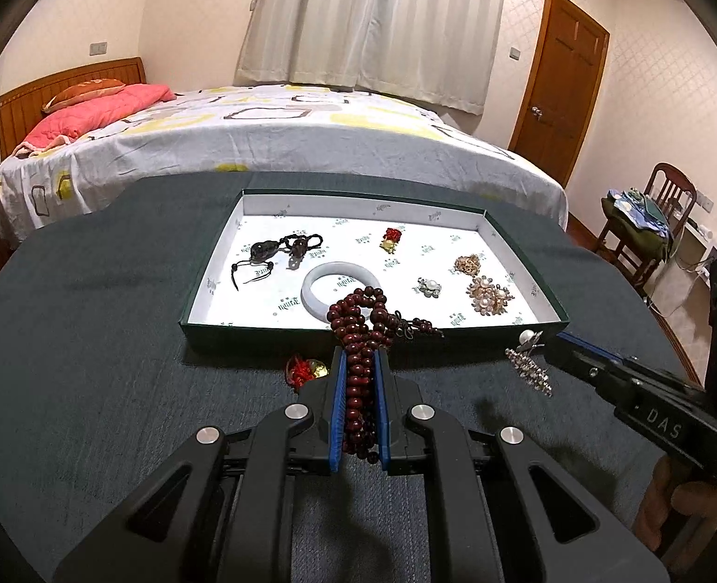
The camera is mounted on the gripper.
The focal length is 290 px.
The camera sees point (251, 111) at a depth of 24.3 in.
Point (392, 216) appears at a camera distance of 14.0 in.
Out of point (391, 226) and point (157, 167), the one further from the camera is point (157, 167).
The depth of point (606, 287) is 13.7 in.
Between point (245, 299) and point (493, 117), the one that lies farther from the camera is point (493, 117).
